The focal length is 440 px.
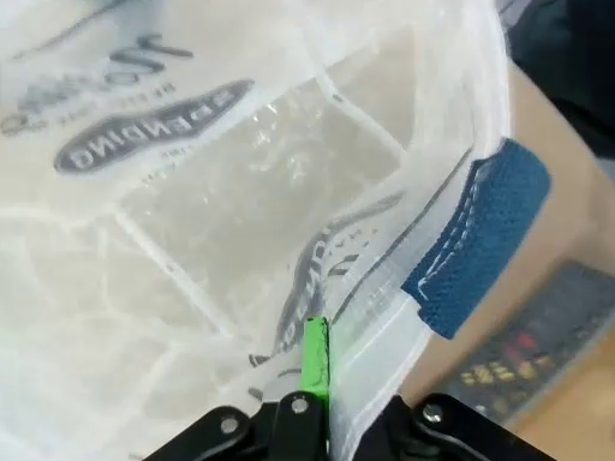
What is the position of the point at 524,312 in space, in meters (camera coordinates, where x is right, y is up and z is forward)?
(0.220, -0.081, 0.397)

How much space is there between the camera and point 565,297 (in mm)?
355

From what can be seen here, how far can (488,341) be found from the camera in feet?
1.35

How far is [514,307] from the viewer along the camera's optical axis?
0.41 meters

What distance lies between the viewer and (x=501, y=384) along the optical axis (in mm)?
338

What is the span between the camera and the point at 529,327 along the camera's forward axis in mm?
369

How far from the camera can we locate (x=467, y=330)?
1.354 feet

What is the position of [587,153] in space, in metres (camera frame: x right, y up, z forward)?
(0.285, 0.081, 0.373)

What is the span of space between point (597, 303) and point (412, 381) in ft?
0.67

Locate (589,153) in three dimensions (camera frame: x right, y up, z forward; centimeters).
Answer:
(28.7, 8.1, 37.3)

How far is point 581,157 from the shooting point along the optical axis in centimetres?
37.4

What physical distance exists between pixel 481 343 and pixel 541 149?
8.04 inches

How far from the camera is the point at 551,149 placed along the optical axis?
1.228 ft

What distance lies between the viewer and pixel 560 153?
1.229ft
